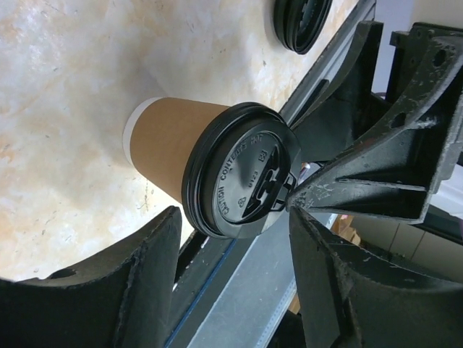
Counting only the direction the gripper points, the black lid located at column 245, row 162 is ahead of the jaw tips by 41 millimetres.
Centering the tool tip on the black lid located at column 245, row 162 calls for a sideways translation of 6 millimetres to the right.
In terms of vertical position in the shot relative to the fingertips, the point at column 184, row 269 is further down.
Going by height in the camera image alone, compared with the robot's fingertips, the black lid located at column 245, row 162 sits higher.
